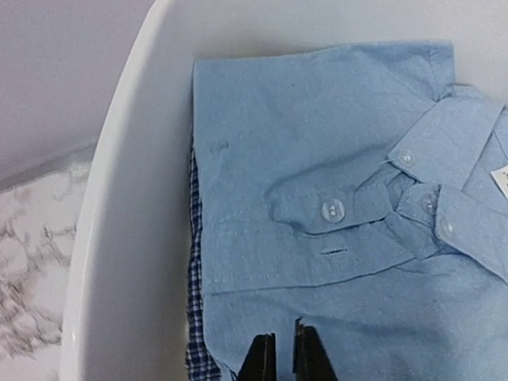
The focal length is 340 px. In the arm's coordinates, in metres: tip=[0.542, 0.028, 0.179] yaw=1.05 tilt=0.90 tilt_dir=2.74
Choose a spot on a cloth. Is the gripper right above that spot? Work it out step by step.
Cloth: pixel (203, 372)
Going straight down, the gripper lands at: (287, 343)
Offset right in the picture ≈ -0.036 m
Offset up in the picture ≈ -0.014 m
Picture right, in the arm's axes = (cos(yaw), sin(yaw)) = (cos(1.05), sin(1.05)) = (0.498, 0.867)
Picture up, in the arm's axes = (-sin(yaw), cos(yaw)) = (-0.867, 0.498)
Move = offset right × picture right + offset up × picture up = -0.036 × (0.498, 0.867) + (-0.014) × (-0.867, 0.498) = (-0.006, -0.038) m
New position = tip + move = (0.542, 0.028) + (-0.006, -0.038) = (0.536, -0.010) m
Length of the move = √((-0.006)² + (-0.038)²) = 0.038 m
Lined up (within 0.02 m)? 0.038 ≥ 0.02, so no
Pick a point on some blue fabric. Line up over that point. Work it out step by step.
Blue fabric: pixel (450, 306)
Going straight down, the gripper lands at: (287, 343)
Offset right in the picture ≈ 0.074 m
Offset up in the picture ≈ 0.009 m
Picture right, in the arm's axes = (cos(yaw), sin(yaw)) = (cos(1.05), sin(1.05)) = (0.498, 0.867)
Picture up, in the arm's axes = (-sin(yaw), cos(yaw)) = (-0.867, 0.498)
Move = offset right × picture right + offset up × picture up = 0.074 × (0.498, 0.867) + 0.009 × (-0.867, 0.498) = (0.029, 0.069) m
New position = tip + move = (0.542, 0.028) + (0.029, 0.069) = (0.571, 0.097) m
Length of the move = √(0.029² + 0.069²) = 0.075 m
Already lined up (within 0.02 m)? 0.075 ≥ 0.02, so no
